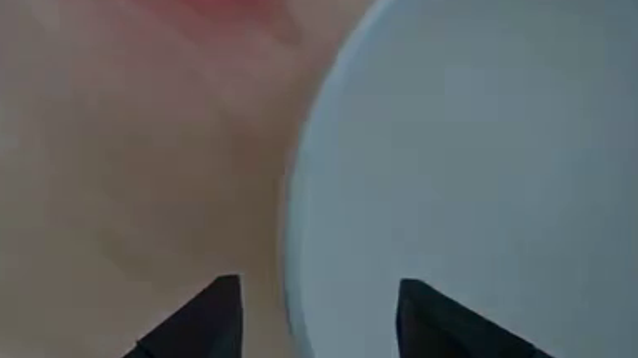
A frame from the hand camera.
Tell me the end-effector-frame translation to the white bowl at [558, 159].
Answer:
78 millimetres to the right, 14 millimetres up and 61 millimetres forward in the hand's frame.
